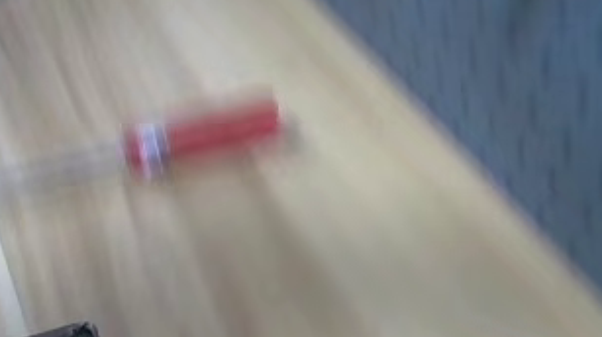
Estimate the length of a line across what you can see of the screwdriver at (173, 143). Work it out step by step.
Physical size ≈ 15.2 cm
Edge pixels: (4, 191), (279, 114)
Apparent size = √((279 - 4)² + (191 - 114)²) = 286 px
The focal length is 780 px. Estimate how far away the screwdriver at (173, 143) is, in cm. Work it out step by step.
Distance = focal length × physical size / apparent size = 780 × 15.2 / 286 = 41.5 cm
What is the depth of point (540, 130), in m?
0.343
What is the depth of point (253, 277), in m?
0.359
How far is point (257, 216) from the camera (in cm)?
38.5
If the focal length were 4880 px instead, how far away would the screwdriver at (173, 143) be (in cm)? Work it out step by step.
Distance = focal length × physical size / apparent size = 4880 × 15.2 / 286 = 259.4 cm
